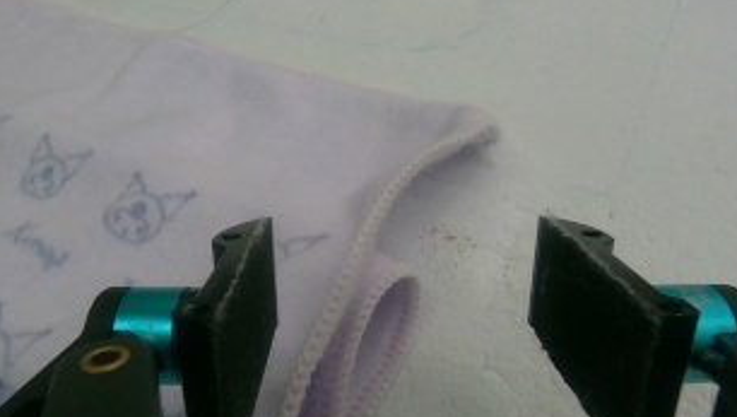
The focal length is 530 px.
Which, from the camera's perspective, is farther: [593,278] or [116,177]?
[116,177]

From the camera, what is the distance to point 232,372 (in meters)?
0.07

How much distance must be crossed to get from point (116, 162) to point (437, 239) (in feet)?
0.38

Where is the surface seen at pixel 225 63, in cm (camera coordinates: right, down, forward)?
(-6.1, -6.1, 22.2)

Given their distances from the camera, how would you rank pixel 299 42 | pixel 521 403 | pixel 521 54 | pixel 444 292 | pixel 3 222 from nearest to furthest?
pixel 521 403 < pixel 444 292 < pixel 3 222 < pixel 521 54 < pixel 299 42

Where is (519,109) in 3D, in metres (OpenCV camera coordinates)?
(0.056, -0.037, 0.200)

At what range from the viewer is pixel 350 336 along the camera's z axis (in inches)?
4.34

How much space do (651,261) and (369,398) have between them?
0.295 feet

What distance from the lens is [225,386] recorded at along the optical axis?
0.228 ft

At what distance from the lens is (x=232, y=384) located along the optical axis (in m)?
0.07

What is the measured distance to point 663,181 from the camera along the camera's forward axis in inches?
6.68

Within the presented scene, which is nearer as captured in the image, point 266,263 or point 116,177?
point 266,263

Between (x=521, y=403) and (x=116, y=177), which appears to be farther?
(x=116, y=177)

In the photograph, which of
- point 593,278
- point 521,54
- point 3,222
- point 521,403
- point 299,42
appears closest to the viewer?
point 593,278

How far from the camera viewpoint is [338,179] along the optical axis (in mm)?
175

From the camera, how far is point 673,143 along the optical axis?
180mm

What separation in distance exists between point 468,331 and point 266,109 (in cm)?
11.5

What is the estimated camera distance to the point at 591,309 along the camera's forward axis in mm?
82

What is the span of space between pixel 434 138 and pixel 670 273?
3.27 inches

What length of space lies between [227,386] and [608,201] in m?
0.14

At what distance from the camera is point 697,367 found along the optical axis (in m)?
0.07

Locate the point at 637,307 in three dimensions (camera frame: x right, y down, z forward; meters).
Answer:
(0.036, 0.013, 0.072)

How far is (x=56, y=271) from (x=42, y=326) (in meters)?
0.02
